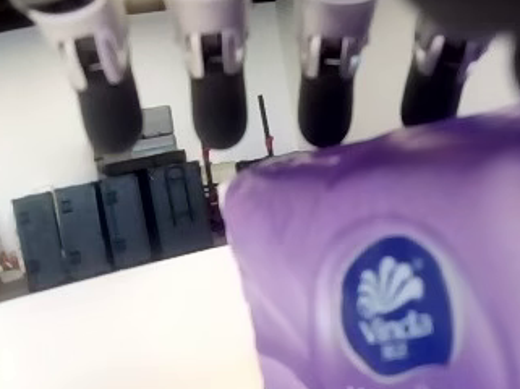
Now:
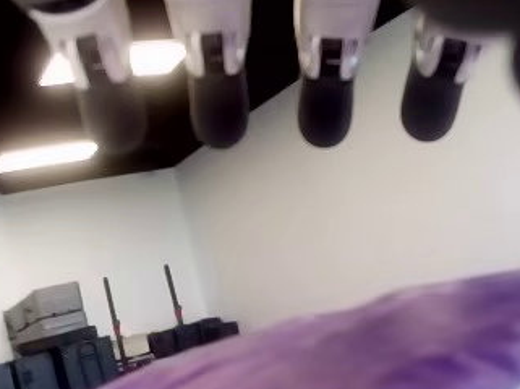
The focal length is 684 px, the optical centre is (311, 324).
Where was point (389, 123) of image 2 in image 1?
out of view
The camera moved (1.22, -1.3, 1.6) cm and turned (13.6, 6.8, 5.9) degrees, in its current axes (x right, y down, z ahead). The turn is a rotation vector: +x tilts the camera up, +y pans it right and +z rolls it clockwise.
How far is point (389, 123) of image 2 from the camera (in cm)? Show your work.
In image 1: out of view, so can't triangulate
Estimated depth ~ 459.3 cm
